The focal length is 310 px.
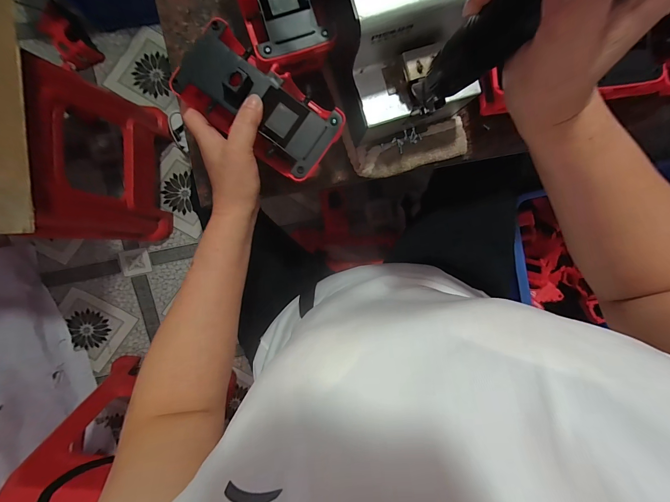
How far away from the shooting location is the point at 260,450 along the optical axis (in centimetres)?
14.5

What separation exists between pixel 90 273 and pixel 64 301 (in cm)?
13.4

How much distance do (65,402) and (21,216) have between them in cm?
83.3

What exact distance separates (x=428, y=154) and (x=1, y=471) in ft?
4.10

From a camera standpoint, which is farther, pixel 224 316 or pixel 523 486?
pixel 224 316

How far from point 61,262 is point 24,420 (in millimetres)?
460

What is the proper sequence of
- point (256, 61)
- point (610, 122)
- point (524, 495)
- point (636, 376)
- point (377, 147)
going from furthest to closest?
1. point (377, 147)
2. point (256, 61)
3. point (610, 122)
4. point (636, 376)
5. point (524, 495)

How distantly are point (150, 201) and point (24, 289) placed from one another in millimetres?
501

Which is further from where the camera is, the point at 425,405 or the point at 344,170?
the point at 344,170

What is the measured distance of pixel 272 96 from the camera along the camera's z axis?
0.939ft

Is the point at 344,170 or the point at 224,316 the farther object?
the point at 344,170

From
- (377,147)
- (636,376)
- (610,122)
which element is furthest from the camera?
(377,147)

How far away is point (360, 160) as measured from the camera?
359mm

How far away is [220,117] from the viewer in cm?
31.2

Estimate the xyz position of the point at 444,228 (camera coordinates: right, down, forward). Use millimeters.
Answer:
(171, -36, 476)

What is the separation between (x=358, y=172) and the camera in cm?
36.9

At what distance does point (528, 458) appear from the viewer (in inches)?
5.05

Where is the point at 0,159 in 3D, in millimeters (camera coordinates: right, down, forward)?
(-513, -141, 465)

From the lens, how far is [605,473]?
11.8 centimetres

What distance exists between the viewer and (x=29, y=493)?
0.61m

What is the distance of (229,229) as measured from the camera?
0.955 ft

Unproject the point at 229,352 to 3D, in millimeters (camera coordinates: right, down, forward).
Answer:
(-104, 99, 300)

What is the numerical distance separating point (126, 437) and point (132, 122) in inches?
31.20
